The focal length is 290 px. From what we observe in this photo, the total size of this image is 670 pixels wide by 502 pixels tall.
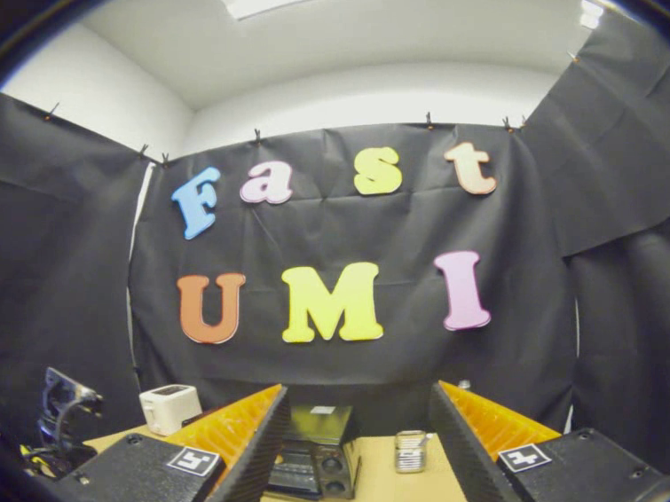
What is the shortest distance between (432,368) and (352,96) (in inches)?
82.46

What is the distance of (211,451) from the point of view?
0.076 meters

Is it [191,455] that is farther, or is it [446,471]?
[446,471]

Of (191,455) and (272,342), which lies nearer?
(191,455)

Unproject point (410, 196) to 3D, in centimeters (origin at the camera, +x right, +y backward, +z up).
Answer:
(30.0, -110.7, 25.4)

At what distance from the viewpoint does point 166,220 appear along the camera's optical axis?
1232 millimetres

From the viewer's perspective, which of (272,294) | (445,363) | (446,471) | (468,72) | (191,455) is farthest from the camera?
(468,72)

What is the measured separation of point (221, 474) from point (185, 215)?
4.469ft

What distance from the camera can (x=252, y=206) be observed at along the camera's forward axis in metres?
1.182

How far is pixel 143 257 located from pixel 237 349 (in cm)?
70.4

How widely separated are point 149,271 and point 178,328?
34.6 cm

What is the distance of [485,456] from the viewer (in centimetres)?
6.6

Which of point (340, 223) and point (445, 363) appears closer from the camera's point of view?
point (445, 363)

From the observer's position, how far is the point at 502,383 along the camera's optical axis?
762 mm

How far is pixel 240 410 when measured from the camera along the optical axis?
0.382ft

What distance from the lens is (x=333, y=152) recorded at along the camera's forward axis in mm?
1226

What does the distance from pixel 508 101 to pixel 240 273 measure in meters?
2.282

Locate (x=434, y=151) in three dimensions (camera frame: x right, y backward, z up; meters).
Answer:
(0.439, -1.174, 0.526)

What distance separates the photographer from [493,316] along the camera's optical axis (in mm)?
865

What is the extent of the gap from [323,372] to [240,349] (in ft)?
1.076

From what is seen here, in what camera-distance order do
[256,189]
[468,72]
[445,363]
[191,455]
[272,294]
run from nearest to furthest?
[191,455] < [445,363] < [272,294] < [256,189] < [468,72]

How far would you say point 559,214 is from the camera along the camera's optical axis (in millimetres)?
861

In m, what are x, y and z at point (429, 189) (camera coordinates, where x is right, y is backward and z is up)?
(0.381, -1.096, 0.292)
